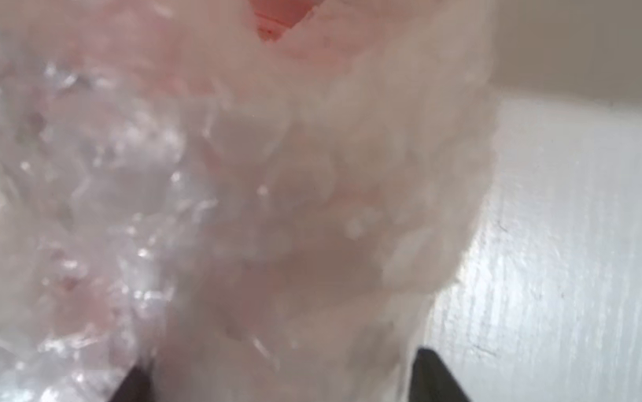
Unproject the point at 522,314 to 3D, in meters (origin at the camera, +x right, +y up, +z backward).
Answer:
(0.055, -0.027, -0.163)

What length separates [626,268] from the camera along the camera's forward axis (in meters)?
0.150

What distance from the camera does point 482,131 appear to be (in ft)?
0.466

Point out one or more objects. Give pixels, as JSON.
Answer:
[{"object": "vase", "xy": [276, 13]}]

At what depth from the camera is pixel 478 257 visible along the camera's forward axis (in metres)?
0.160

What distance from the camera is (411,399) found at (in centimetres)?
10.3

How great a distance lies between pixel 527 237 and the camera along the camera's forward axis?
154mm

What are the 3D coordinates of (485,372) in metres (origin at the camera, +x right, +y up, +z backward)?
(0.047, -0.044, -0.173)

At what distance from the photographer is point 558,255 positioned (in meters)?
0.153

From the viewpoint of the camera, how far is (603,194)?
143 millimetres

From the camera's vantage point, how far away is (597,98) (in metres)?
0.134
